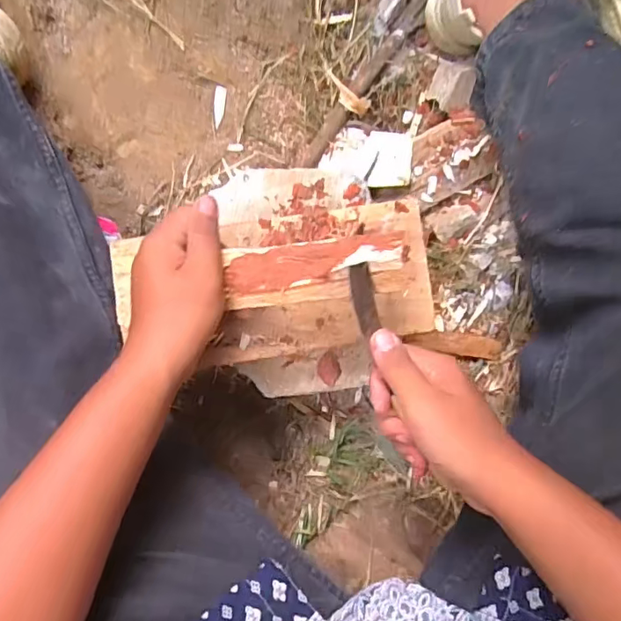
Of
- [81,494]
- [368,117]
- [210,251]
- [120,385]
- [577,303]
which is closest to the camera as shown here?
[81,494]

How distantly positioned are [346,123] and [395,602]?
478mm

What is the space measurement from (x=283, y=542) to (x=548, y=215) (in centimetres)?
33.5

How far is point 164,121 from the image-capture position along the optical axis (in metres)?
0.561

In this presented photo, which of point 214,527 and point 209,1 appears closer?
point 214,527

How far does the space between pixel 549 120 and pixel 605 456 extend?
0.273 m

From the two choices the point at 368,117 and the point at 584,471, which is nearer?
the point at 584,471

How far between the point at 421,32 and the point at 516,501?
1.755ft

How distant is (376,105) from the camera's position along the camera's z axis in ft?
1.956

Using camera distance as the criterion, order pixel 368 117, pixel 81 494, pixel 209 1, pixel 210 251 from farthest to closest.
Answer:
1. pixel 368 117
2. pixel 209 1
3. pixel 210 251
4. pixel 81 494

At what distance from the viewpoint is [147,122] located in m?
0.560

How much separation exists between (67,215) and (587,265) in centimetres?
45.2

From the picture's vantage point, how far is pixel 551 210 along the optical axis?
0.417m

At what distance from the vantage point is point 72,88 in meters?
0.554

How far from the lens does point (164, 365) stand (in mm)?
342

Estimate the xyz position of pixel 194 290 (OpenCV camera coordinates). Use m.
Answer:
(-0.079, -0.014, 0.351)

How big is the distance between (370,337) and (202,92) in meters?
0.364

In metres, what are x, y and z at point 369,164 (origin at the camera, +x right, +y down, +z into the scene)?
(0.066, -0.163, 0.573)

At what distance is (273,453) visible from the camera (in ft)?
1.849

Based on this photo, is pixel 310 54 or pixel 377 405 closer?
pixel 377 405

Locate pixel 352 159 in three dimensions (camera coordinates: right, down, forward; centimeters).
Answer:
(4.7, -17.0, 57.9)

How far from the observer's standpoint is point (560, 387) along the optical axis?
1.299 ft

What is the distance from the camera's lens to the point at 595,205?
388mm
